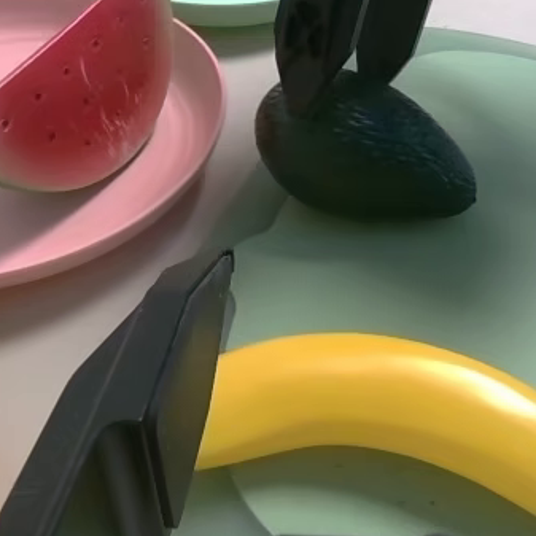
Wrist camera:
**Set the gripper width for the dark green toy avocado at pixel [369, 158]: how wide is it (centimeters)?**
It's about 5.4 cm across.

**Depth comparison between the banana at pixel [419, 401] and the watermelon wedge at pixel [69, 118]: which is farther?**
It's the watermelon wedge.

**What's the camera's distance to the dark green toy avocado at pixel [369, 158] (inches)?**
Estimated at 9.1 in.

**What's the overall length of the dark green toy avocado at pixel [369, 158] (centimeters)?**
Roughly 7.7 cm at its longest.

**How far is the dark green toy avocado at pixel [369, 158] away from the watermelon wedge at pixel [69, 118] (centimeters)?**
About 11.1 cm.

